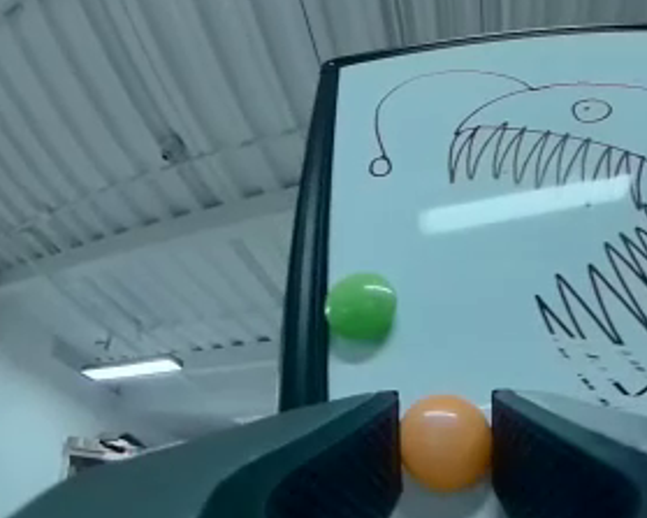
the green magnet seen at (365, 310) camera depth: 13.8 centimeters
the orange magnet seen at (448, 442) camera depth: 9.9 centimeters
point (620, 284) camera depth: 10.9 centimeters
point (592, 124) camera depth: 16.9 centimeters
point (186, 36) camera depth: 135.7 centimeters
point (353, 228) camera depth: 18.0 centimeters
